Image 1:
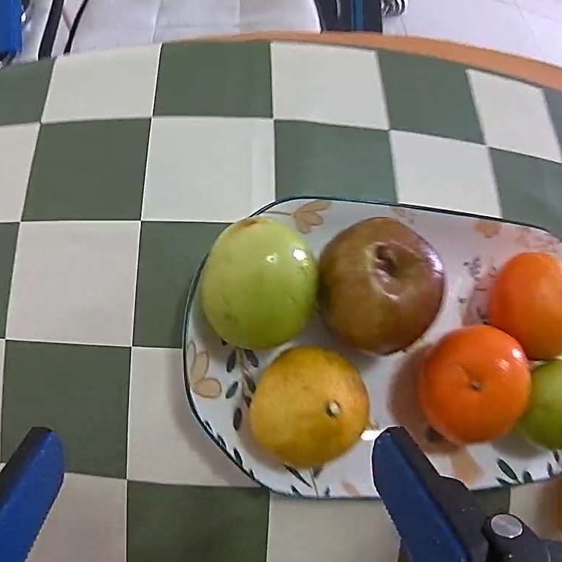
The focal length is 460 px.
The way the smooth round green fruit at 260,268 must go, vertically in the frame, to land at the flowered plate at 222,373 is down.
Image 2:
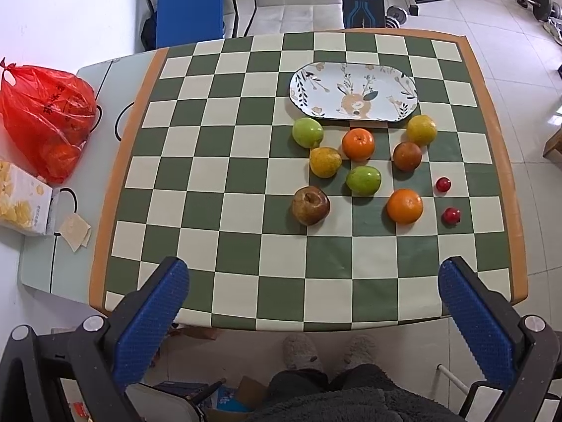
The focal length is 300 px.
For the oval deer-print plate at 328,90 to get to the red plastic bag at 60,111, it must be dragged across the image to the left.
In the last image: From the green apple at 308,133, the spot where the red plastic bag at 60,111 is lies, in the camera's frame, 59 centimeters left, 7 centimeters up and 4 centimeters back.
